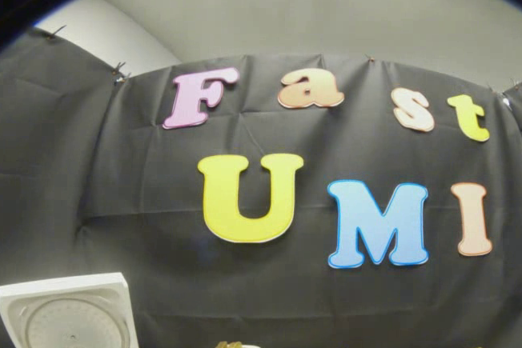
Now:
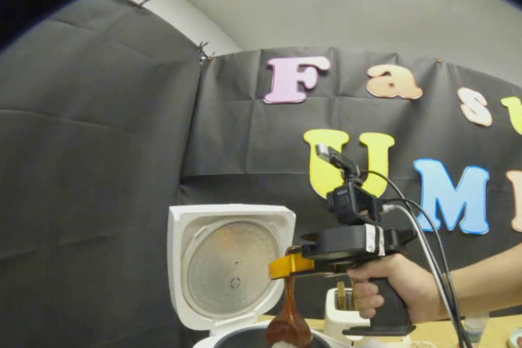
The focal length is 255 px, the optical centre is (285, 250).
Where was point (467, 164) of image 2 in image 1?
[400, 181]
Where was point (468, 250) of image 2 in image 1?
[401, 285]
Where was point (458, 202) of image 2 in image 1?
[386, 229]
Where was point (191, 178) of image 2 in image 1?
[92, 218]
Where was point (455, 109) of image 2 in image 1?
[386, 114]
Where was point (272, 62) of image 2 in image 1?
[178, 80]
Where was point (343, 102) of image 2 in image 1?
[248, 120]
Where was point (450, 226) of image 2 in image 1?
[376, 259]
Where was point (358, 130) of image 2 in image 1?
[260, 153]
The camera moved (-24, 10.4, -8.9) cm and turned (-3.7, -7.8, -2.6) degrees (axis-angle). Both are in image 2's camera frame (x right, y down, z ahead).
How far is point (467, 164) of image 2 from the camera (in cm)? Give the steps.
Match in image 1: (400, 181)
Lens distortion: too large to triangulate
Estimated depth ~ 79.4 cm
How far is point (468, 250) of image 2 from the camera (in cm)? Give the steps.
Match in image 1: (401, 285)
Lens distortion: too large to triangulate
Estimated depth ~ 83.5 cm
